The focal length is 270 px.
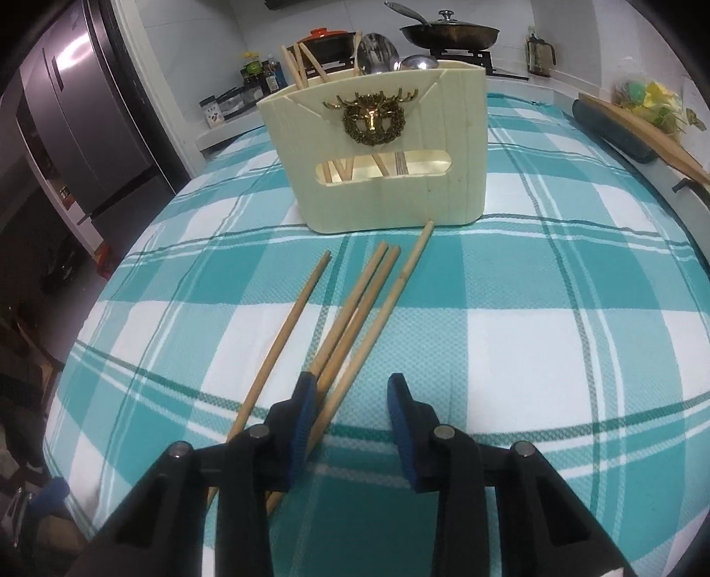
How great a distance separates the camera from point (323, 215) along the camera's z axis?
21.4 cm

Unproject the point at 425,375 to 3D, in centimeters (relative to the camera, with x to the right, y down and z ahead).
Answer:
(4.0, 3.7, 13.8)

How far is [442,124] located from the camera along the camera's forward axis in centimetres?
13.7

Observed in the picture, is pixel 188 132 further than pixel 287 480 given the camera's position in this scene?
Yes

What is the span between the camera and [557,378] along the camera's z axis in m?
0.114

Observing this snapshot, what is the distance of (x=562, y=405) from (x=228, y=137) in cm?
90.6

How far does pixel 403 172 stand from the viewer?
0.174 meters

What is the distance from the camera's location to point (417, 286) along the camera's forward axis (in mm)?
174

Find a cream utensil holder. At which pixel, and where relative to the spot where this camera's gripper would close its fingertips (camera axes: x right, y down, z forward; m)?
(377, 177), offset (0.018, -0.128, 0.048)

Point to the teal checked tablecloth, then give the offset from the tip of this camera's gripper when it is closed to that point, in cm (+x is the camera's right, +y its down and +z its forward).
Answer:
[554, 355], offset (11.6, -0.9, -0.7)

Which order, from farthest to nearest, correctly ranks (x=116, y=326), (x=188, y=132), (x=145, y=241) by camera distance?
1. (x=188, y=132)
2. (x=145, y=241)
3. (x=116, y=326)

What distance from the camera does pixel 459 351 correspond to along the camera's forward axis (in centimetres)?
14.1

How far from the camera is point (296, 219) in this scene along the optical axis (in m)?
0.259

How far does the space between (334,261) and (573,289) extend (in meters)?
0.178

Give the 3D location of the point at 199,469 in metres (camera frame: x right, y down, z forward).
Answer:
(-0.049, 0.052, 0.066)

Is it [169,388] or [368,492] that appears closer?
[368,492]

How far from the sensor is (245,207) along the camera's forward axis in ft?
1.004

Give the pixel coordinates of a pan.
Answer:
[448,31]

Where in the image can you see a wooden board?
(646, 133)

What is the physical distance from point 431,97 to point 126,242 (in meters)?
1.554

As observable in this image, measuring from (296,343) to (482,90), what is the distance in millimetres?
205
